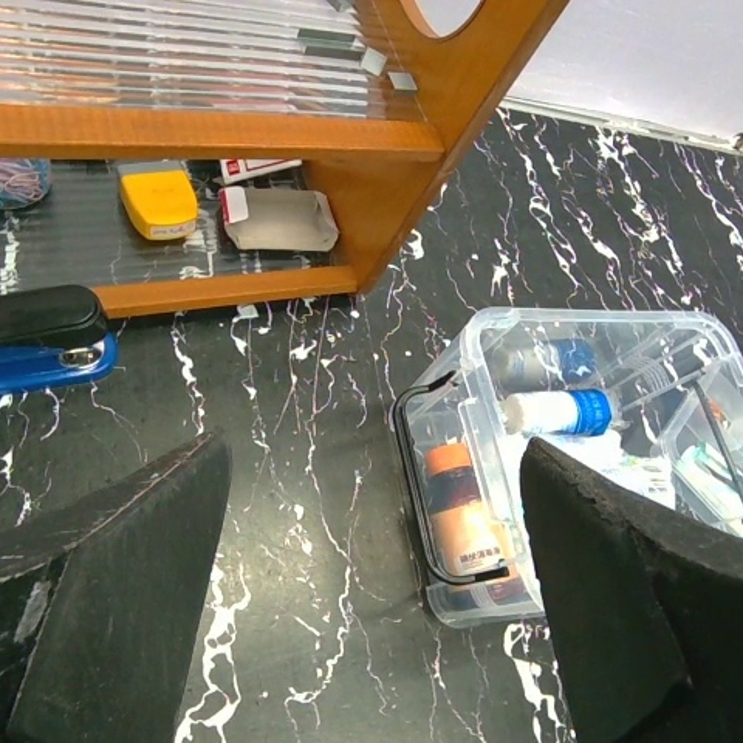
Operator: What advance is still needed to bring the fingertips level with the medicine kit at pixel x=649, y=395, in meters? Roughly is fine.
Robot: 0.20 meters
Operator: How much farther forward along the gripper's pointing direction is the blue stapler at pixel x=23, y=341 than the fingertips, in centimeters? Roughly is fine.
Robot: 13 centimeters
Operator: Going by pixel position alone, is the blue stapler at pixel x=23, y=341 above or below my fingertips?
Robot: above
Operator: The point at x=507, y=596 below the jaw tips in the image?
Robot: yes
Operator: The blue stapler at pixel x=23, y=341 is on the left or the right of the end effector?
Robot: left
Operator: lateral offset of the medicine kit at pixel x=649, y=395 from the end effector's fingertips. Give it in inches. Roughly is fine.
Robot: 8 inches to the right
